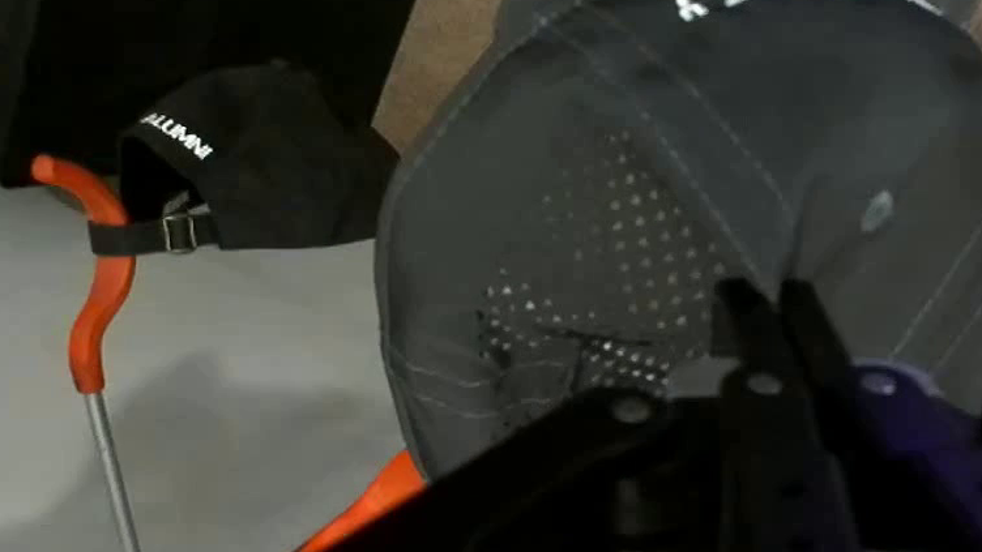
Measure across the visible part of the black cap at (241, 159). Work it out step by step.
Physical size ≈ 10.9 cm
Opposite edges: (237, 68), (245, 248)
Size in pixels = sqrt((245 - 237)^2 + (248 - 68)^2) = 180 px
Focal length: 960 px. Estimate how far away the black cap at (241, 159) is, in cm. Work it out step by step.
Depth = focal length * physical size / size in pixels = 960 * 10.9 / 180 = 58.1 cm
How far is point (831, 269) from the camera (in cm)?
17.2
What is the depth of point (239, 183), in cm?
53.9
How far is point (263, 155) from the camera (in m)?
0.547
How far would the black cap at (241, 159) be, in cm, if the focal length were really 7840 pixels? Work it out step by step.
Depth = focal length * physical size / size in pixels = 7840 * 10.9 / 180 = 474.8 cm
